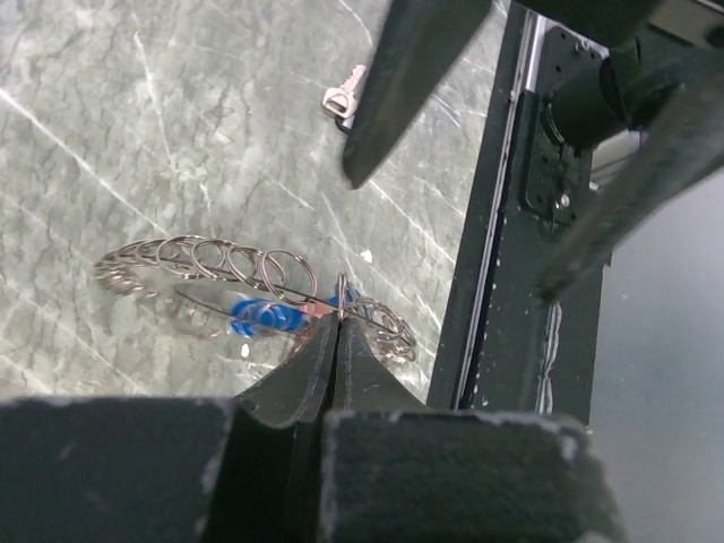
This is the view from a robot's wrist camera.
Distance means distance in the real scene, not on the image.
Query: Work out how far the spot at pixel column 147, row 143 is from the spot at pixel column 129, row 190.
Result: 3.3 cm
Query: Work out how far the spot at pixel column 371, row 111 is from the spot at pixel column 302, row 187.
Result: 21.6 cm
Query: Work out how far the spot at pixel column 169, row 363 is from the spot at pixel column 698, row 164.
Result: 26.0 cm
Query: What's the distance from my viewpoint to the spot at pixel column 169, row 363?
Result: 25.9 cm
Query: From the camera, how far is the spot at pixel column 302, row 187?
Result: 30.9 cm
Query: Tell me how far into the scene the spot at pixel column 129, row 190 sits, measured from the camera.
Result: 26.6 cm
